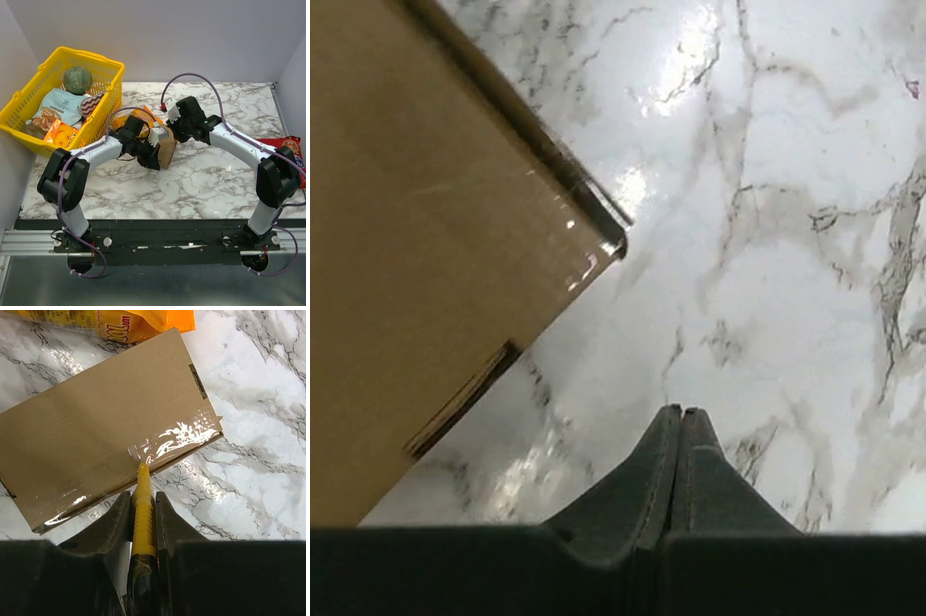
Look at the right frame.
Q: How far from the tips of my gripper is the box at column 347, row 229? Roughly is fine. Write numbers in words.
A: Eighty-one millimetres.
